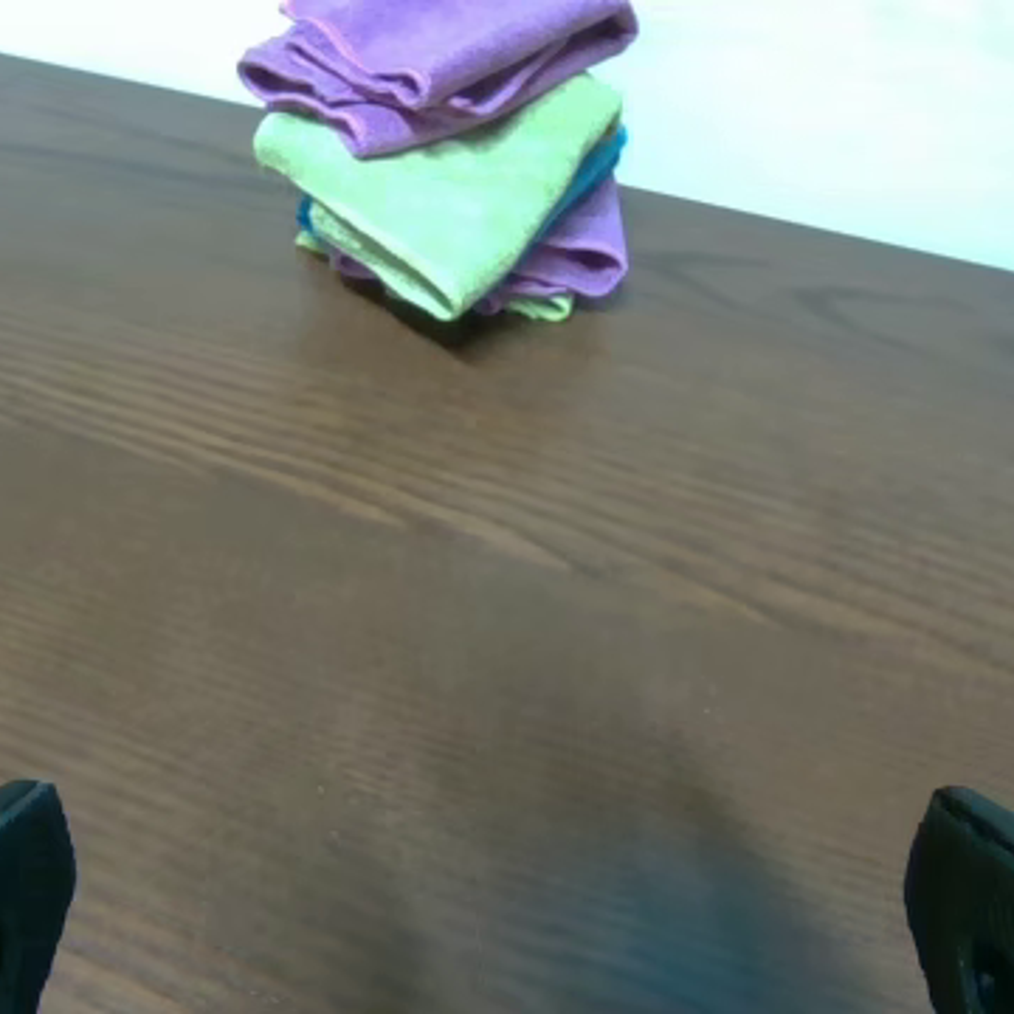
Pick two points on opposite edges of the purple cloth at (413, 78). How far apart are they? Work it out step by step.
Actual span ≈ 14.1 cm
Opposite edges: (243, 78), (564, 78)
Apparent span = 564 - 243 = 321 px
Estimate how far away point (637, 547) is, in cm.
34.1
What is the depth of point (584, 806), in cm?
26.0
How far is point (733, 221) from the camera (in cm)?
56.9
